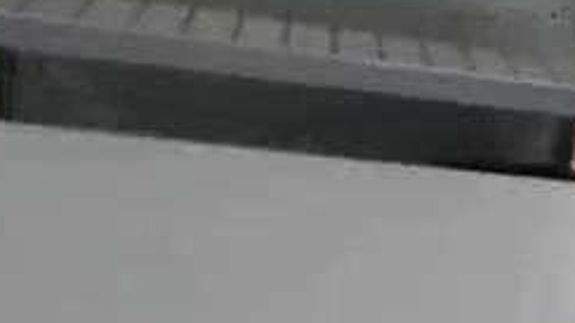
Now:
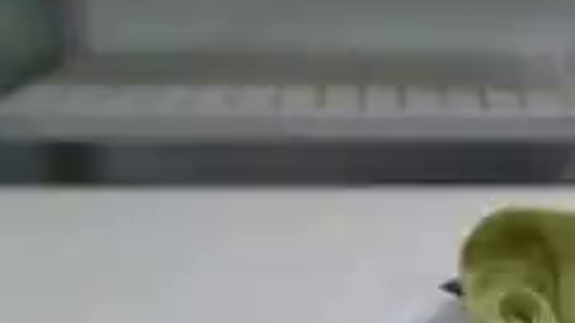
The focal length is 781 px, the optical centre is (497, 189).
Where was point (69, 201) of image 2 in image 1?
out of view
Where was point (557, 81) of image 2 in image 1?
[540, 47]
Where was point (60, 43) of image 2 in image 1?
out of view
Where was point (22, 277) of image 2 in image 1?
out of view
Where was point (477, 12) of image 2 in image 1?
out of view
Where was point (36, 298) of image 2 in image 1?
out of view
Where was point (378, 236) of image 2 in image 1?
[393, 226]
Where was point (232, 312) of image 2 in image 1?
[223, 320]
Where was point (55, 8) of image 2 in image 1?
out of view
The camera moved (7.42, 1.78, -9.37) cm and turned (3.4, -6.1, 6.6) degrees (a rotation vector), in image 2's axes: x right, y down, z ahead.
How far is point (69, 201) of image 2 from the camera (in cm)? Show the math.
In image 1: out of view, so can't triangulate
Depth: about 55.8 cm
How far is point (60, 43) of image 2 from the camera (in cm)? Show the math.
In image 1: out of view, so can't triangulate
Depth: about 124.9 cm
